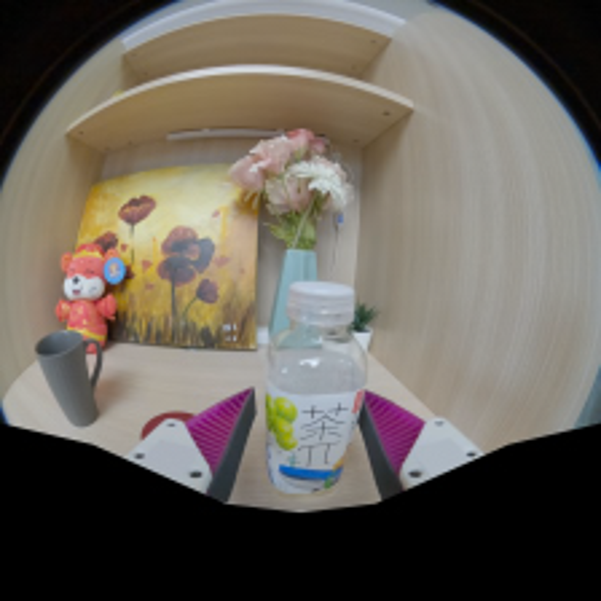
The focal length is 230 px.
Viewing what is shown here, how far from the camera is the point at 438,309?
28.4cm

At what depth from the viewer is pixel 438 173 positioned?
259mm

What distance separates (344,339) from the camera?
5.12 inches

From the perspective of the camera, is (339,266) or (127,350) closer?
(127,350)

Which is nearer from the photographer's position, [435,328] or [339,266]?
[435,328]

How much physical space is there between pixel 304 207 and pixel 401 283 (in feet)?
0.699

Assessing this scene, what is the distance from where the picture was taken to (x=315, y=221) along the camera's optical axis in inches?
16.20

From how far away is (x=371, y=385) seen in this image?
35.8cm

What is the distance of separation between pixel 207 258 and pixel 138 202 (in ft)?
0.774

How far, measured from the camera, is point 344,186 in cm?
40.0

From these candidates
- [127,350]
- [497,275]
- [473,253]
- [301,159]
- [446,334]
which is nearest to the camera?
[497,275]

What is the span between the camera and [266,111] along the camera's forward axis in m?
0.359

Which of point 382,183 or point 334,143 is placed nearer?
point 382,183

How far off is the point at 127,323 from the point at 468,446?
0.552 meters

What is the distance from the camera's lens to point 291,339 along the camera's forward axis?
0.432 feet

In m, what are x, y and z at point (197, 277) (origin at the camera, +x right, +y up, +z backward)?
(-0.203, 0.043, -0.427)

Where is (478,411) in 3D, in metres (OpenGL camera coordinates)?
(0.204, -0.129, -0.183)

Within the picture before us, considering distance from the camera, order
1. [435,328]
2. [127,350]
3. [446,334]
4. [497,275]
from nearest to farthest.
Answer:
[497,275]
[446,334]
[435,328]
[127,350]

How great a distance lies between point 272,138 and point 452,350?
567 millimetres

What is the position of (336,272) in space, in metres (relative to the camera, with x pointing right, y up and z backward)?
(0.088, 0.068, -0.572)

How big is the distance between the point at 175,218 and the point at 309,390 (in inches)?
17.87

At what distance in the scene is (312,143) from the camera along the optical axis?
1.143 feet

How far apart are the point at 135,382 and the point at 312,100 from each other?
1.879 feet
